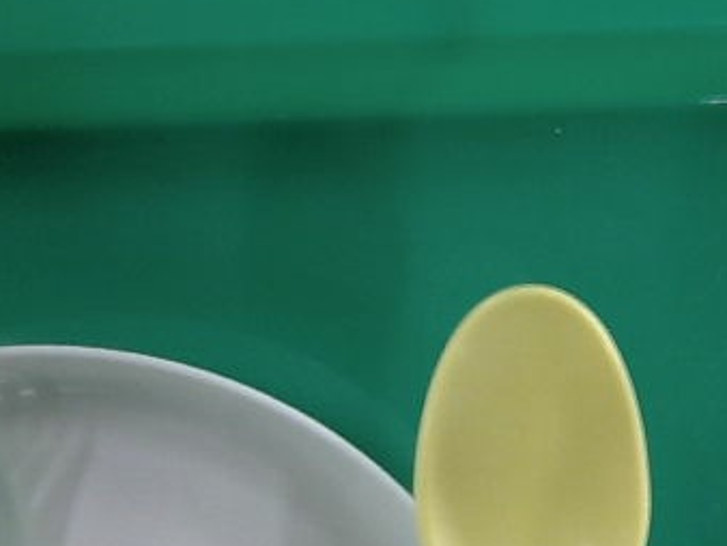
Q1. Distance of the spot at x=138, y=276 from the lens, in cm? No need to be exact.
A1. 21 cm

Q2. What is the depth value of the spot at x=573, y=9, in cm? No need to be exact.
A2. 17 cm

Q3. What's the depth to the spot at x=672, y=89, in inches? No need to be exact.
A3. 8 in

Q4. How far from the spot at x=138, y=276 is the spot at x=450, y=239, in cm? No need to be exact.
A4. 6 cm

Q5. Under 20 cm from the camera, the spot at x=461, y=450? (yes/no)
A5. Yes

